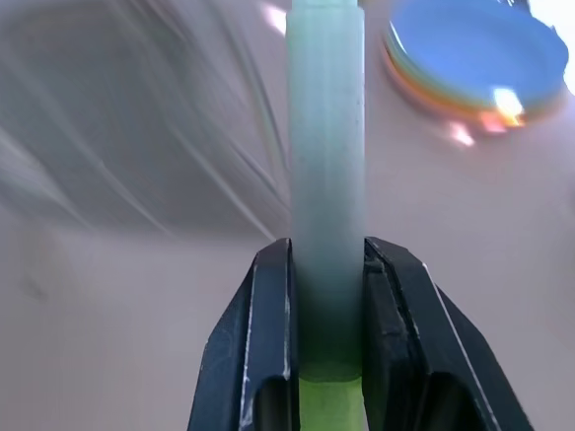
The pale barrel at column 324, row 175 sits 7.5 cm from the camera.
From where the picture was taken, point column 319, row 70 is about 7.5 cm away.
In this image, the depth of point column 451, row 109 is roughly 38.2 cm.
The distance from the camera to point column 291, row 321 comes out to 6.5 cm.
Point column 331, row 60 has a depth from the camera of 7.5 cm.
